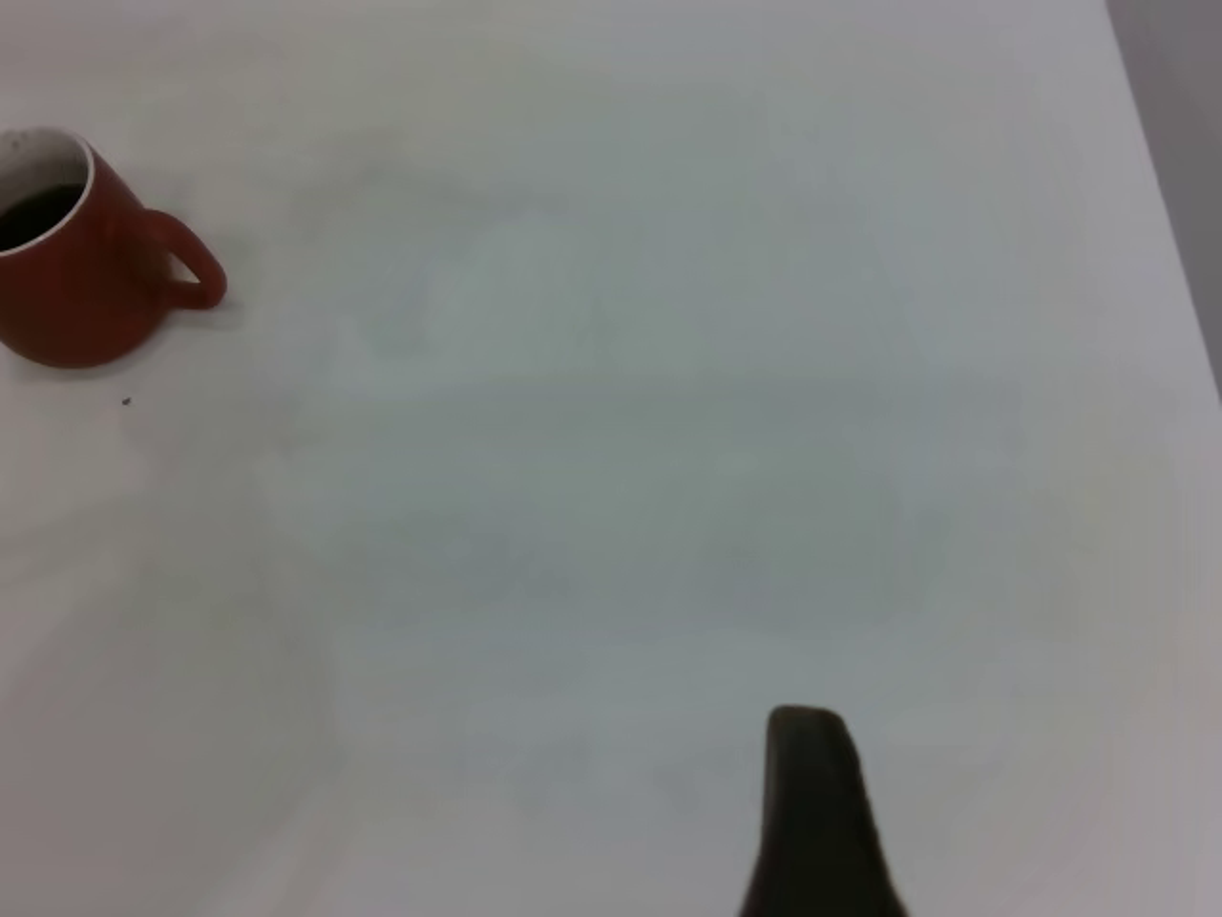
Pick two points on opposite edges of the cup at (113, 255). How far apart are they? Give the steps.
True span ≈ 9.2 cm
Endpoints: (113, 170), (113, 360)
Span in pixels = 360 − 170 = 190 px
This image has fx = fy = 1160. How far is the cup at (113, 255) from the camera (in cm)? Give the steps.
Distance from the camera = focal length × true span / span in pixels = 1160 × 9.2 / 190 = 56.2 cm
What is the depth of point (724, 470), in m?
0.535
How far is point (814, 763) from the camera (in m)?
0.112
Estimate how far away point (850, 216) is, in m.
0.603
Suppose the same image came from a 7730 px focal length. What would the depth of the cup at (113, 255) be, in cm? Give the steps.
Distance from the camera = focal length × true span / span in pixels = 7730 × 9.2 / 190 = 374.3 cm
